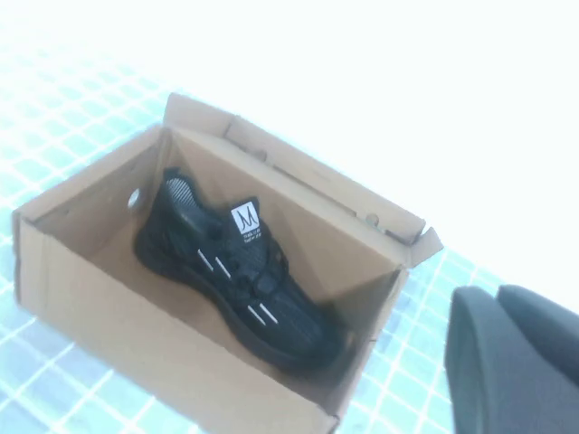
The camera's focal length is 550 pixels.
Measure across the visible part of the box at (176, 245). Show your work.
True span ≈ 33.8 cm
Edge pixels: (66, 181), (367, 356)
Span in the image = sqrt((367 - 66)^2 + (356 - 181)^2) = 348 px
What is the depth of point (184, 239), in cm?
59.7
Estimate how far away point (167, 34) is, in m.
0.834
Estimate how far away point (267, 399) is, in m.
0.430
